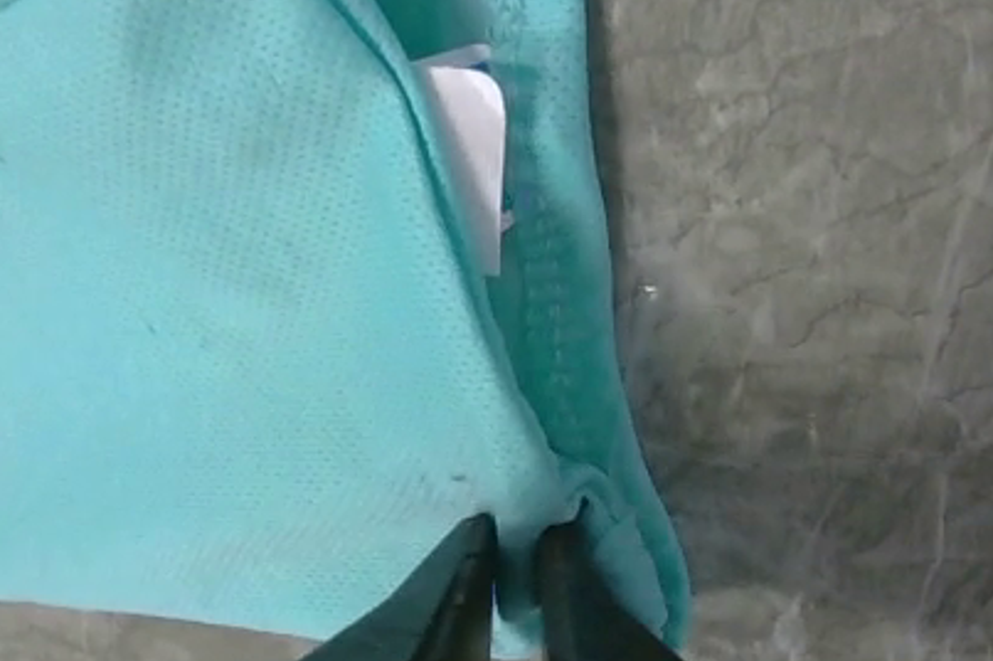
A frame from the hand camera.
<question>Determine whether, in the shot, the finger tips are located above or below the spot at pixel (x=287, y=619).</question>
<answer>above</answer>
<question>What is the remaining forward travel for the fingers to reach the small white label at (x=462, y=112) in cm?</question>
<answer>3.0 cm</answer>
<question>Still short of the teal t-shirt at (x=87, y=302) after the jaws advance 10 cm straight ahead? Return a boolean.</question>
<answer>false</answer>
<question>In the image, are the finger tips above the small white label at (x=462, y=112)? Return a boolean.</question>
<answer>false</answer>
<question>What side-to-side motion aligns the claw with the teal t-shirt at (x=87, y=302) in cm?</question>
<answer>7.7 cm left</answer>
